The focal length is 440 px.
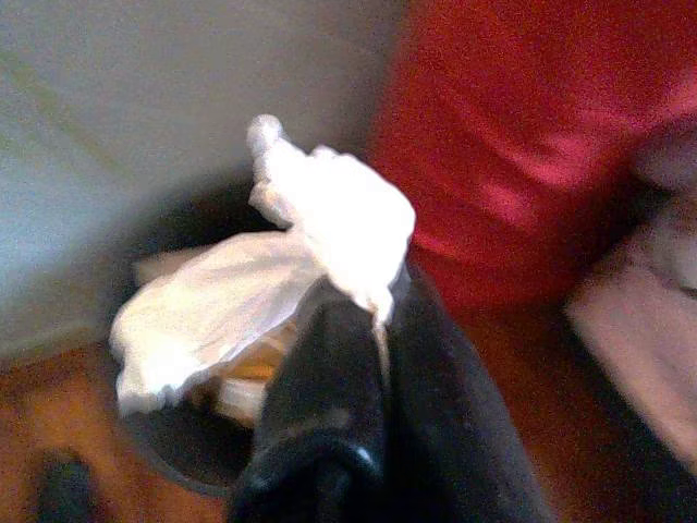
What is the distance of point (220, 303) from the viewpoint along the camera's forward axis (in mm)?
104

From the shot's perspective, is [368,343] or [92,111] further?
[92,111]

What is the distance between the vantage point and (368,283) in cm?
7.1

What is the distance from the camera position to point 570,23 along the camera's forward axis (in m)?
0.213

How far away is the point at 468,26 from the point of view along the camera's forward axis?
0.251 metres

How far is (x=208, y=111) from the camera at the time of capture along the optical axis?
360 mm

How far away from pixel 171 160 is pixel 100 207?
0.299 feet

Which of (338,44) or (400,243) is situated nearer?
(400,243)

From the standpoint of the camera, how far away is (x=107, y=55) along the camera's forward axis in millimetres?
277

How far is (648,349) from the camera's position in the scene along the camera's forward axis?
43.5 cm

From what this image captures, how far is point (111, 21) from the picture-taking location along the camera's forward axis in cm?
25.8

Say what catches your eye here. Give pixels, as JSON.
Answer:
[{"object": "round black bin", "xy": [180, 452]}, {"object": "crumpled white tissue", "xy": [315, 233]}]

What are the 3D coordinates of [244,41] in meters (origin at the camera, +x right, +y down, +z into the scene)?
(-0.073, -0.151, 0.309)

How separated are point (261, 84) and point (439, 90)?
0.145m

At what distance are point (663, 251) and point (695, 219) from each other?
0.039 m

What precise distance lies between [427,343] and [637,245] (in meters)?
0.453

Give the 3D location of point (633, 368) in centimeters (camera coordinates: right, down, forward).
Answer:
(29.8, 11.7, 46.0)

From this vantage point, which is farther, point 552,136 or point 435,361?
point 552,136
